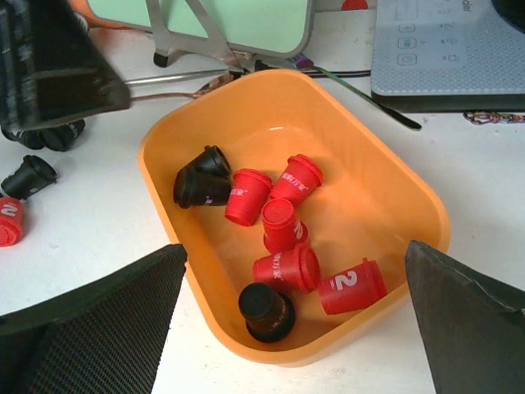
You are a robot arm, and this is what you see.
Looking down the gripper's axis, the fingertips are behind the cup near (355,289) by 4.3 centimeters.
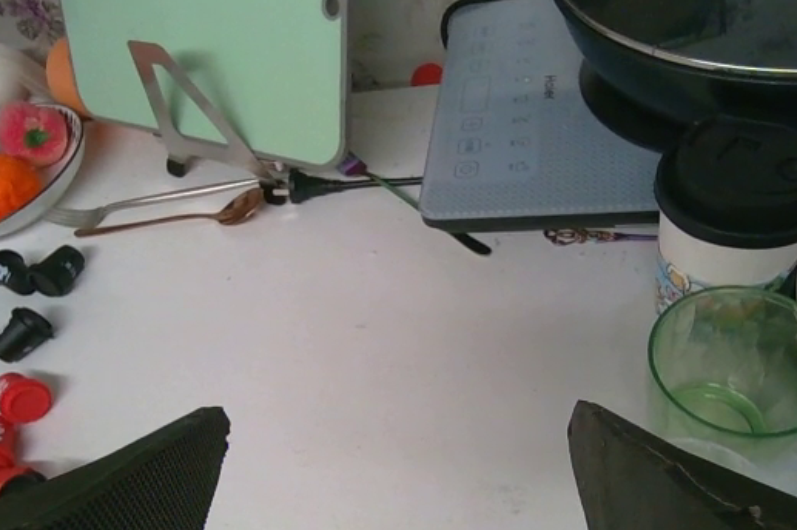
Looking down the gripper's axis, the fingertips are behind the cup near (748,190) by 16.5 centimeters.
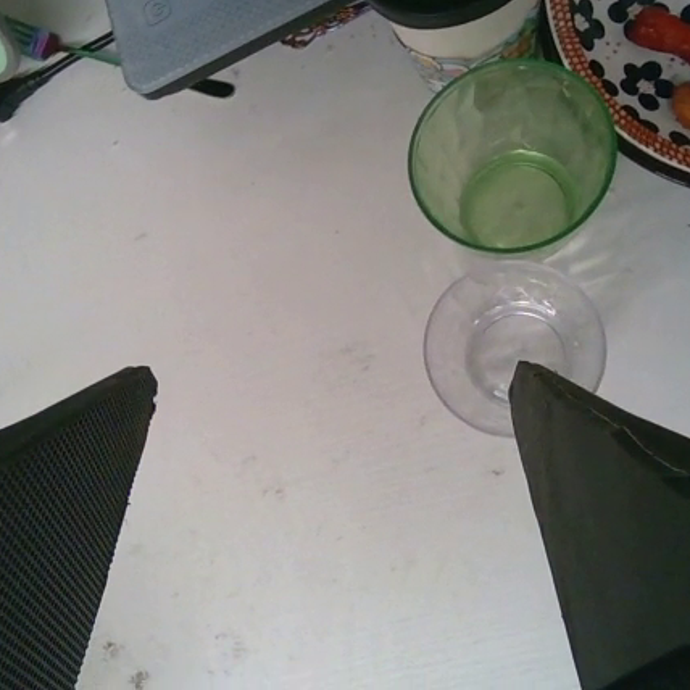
Looking down the gripper's axis, the fingertips are behind the cup near (515,145) by 20.0 centimeters.
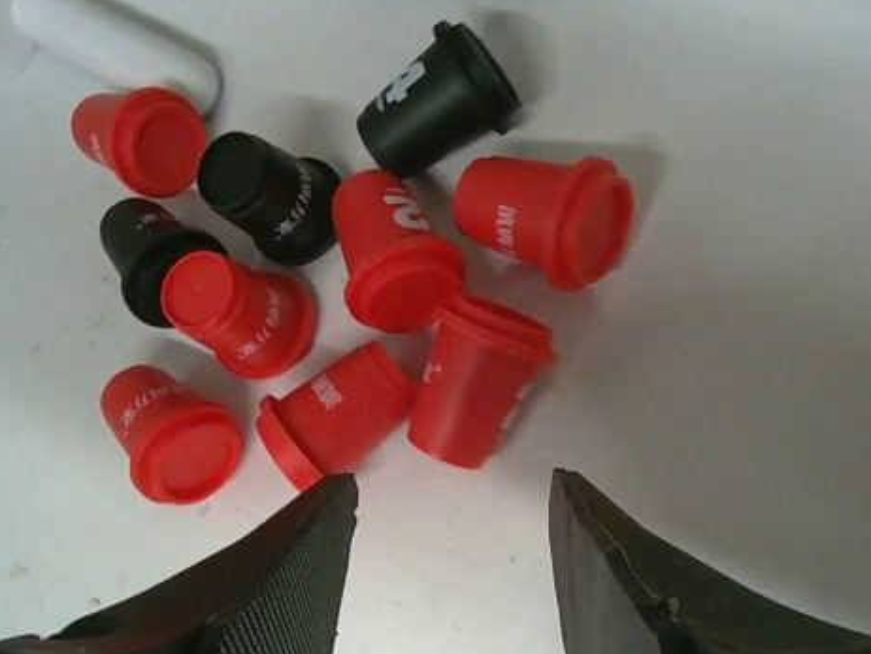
Looking down the gripper's axis, the fingertips are behind the cup near (251,317) by 7.8 centimeters.
